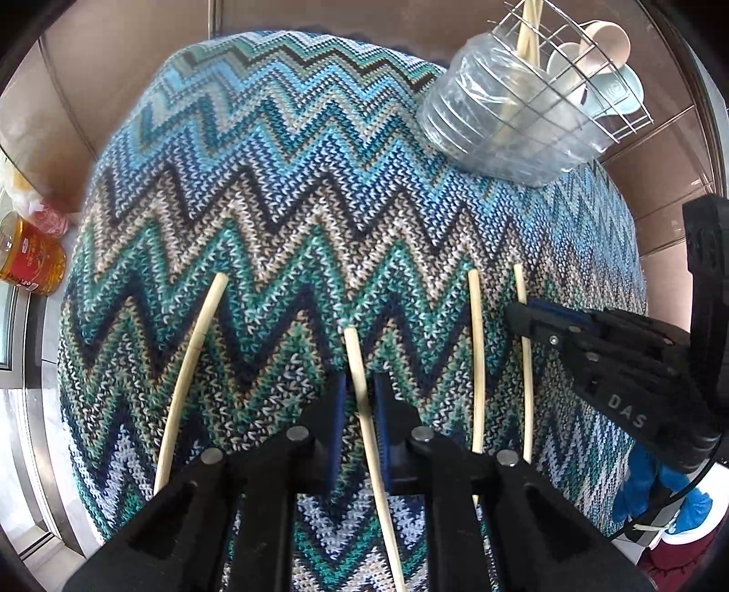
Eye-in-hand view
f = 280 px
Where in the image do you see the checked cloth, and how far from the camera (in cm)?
I can't see the checked cloth here.
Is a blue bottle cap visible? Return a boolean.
false
what is distance of the zigzag knit cloth located at (291, 191) to the camera
Report lengths in cm.
about 12.9 cm
